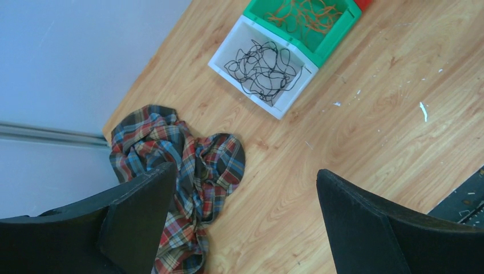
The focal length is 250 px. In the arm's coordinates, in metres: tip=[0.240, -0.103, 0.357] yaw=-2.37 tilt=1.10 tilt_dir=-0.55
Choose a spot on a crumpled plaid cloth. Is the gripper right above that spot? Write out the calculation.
Crumpled plaid cloth: at (172, 142)
Spot straight below the gripper: (328, 178)
Error right in the image ≈ -0.324 m
Error up in the image ≈ 0.074 m
Image right, in the arm's axes = (cos(yaw), sin(yaw)) = (cos(-2.37), sin(-2.37)) = (-0.717, -0.697)
Image up, in the arm's axes = (-sin(yaw), cos(yaw)) = (0.697, -0.717)
Move = error right × image right + error up × image up = -0.324 × (-0.717, -0.697) + 0.074 × (0.697, -0.717) = (0.284, 0.173) m
Target = tip + move = (0.240, -0.103) + (0.284, 0.173) = (0.524, 0.070) m
Length of the move = √(0.284² + 0.173²) = 0.333 m
Lined up (within 0.02 m)? 0.333 ≥ 0.02, so no
